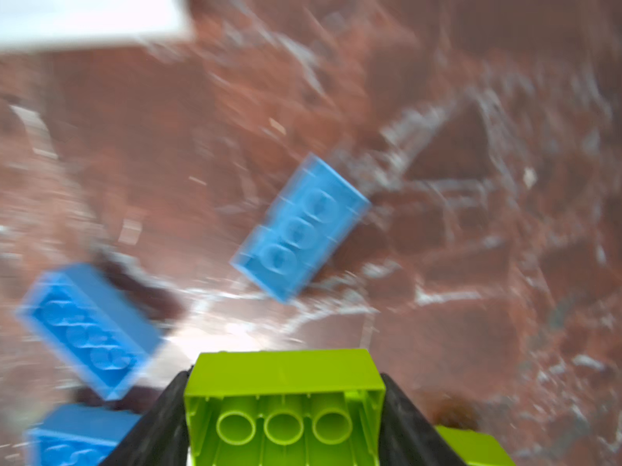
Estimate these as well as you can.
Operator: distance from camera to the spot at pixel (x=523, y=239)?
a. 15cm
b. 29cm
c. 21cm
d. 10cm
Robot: a. 15cm
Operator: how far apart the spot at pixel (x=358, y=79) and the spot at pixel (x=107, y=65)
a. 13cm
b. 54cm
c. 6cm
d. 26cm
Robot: a. 13cm
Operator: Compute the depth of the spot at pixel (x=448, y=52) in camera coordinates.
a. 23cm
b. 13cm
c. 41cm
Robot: b. 13cm
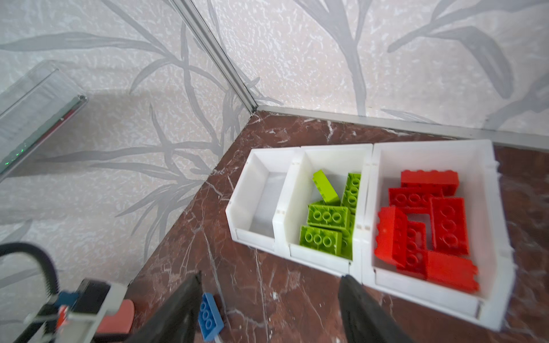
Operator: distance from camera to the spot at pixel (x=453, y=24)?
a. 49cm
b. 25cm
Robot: b. 25cm
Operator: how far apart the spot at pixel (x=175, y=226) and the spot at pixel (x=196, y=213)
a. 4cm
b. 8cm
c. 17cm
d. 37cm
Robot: b. 8cm
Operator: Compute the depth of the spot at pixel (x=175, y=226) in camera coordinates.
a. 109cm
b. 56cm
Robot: b. 56cm
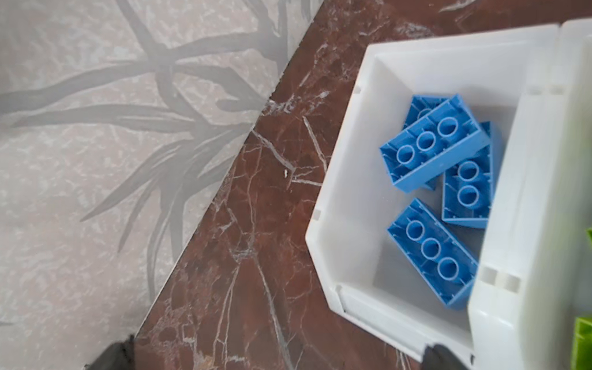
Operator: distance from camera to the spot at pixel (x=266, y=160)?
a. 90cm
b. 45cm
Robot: b. 45cm
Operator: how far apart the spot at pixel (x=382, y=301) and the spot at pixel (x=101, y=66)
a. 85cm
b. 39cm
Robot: b. 39cm
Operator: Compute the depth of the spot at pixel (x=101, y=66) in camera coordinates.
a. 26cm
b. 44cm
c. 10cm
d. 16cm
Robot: b. 44cm
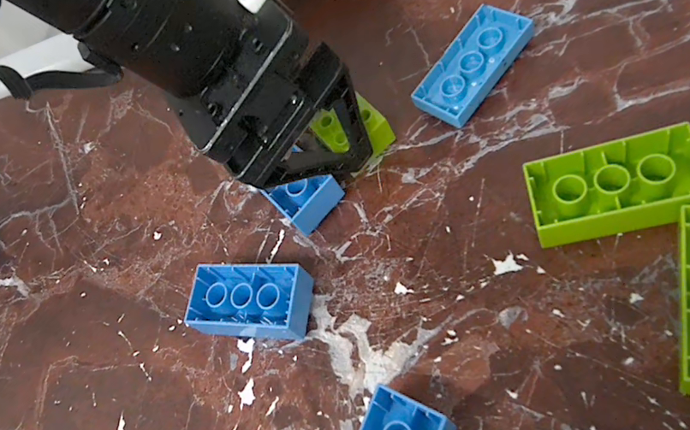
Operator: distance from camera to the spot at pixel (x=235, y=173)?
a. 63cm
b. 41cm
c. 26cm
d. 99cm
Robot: c. 26cm
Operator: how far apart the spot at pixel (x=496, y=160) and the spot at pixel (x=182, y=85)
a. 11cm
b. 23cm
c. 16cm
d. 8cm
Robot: c. 16cm
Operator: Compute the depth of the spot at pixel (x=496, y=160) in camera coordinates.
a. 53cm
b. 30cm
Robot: b. 30cm
